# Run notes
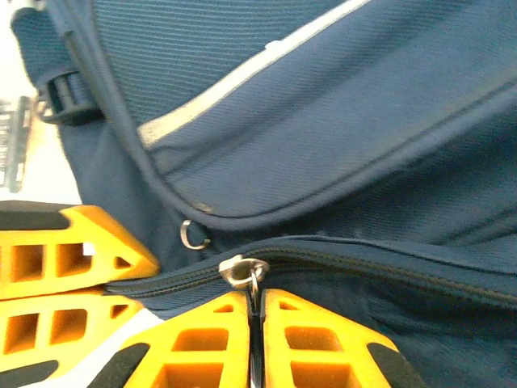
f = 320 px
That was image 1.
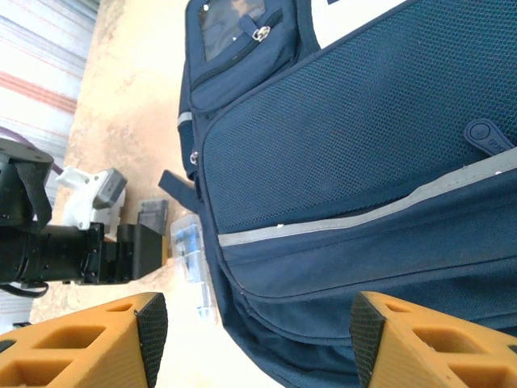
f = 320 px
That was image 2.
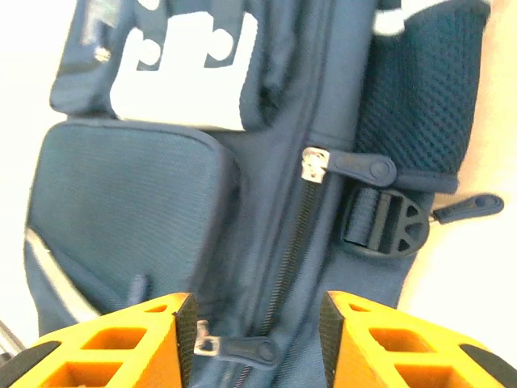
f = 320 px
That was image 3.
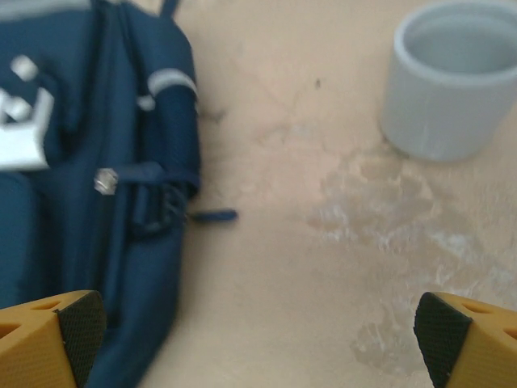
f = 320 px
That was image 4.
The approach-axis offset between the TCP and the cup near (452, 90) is 10.4 cm.
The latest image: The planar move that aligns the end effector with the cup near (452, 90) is 10.0 cm to the right and 4.6 cm up.
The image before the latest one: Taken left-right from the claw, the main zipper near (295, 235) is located 1.6 cm to the right.
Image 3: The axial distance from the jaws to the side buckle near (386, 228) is 4.9 cm.
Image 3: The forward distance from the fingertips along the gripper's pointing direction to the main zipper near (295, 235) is 5.3 cm.
